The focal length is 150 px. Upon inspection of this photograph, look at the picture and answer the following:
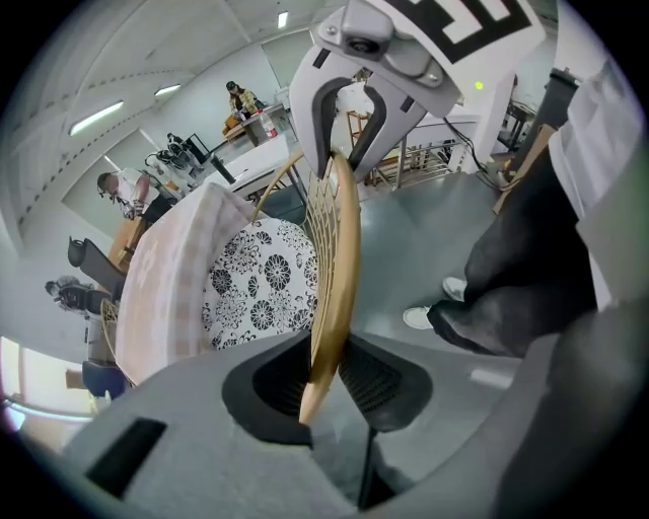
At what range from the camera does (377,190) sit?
1438mm

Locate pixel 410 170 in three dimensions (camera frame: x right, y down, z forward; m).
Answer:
(0.830, -0.829, 1.250)

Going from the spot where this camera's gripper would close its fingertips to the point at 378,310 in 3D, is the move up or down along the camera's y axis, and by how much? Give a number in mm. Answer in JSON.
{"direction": "down", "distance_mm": 232}

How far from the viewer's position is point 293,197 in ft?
3.463

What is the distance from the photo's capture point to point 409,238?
0.857m

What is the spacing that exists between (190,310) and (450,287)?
106.0cm

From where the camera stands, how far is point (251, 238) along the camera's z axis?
438 mm

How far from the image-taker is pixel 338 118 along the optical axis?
2529mm

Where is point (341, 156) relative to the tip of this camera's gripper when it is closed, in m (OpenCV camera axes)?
(0.008, -0.147, 0.018)

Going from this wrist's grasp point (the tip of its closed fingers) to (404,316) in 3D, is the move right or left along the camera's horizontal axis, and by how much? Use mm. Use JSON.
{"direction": "right", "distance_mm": 384}

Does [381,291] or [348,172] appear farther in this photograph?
[381,291]

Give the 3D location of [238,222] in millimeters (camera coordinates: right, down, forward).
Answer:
(-305, -122, 500)

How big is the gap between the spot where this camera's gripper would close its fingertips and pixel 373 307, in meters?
0.738

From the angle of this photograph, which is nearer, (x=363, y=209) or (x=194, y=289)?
(x=194, y=289)

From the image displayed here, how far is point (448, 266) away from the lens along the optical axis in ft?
2.373

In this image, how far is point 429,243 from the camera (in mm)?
808

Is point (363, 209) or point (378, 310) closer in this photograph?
point (378, 310)

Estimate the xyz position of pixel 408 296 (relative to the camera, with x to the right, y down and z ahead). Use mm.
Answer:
(445, 213, 737)

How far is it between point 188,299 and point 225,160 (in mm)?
4485

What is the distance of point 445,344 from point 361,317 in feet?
1.503

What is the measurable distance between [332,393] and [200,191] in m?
1.039

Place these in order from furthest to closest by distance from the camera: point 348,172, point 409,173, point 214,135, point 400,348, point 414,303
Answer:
point 214,135 > point 409,173 > point 414,303 > point 348,172 > point 400,348

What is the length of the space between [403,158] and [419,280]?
0.742m

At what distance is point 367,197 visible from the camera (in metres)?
1.430

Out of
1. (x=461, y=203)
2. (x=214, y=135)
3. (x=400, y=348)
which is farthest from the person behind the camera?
(x=214, y=135)

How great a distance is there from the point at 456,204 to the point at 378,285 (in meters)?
0.822

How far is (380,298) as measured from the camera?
0.776 metres
